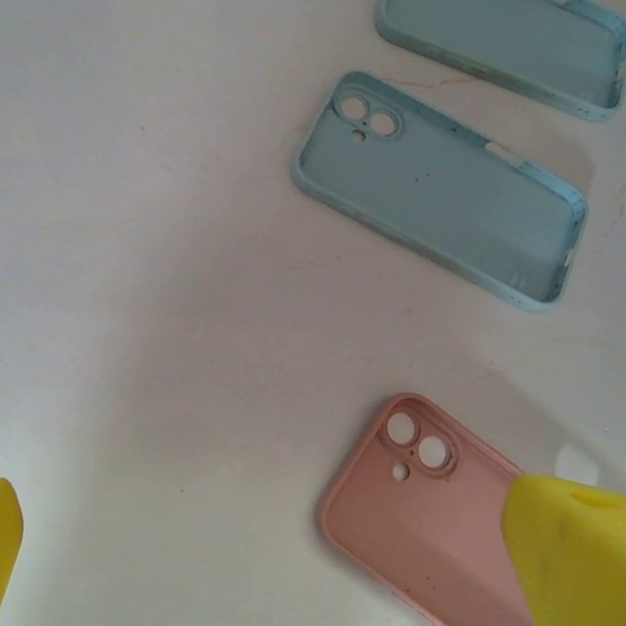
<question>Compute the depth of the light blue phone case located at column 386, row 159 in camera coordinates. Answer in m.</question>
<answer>roughly 0.265 m</answer>
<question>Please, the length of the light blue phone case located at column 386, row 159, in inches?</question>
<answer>roughly 6.0 in</answer>
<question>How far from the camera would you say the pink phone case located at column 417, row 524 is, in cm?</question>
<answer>roughly 21.8 cm</answer>
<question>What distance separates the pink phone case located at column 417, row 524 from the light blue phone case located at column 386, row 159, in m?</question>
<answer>roughly 0.177 m</answer>
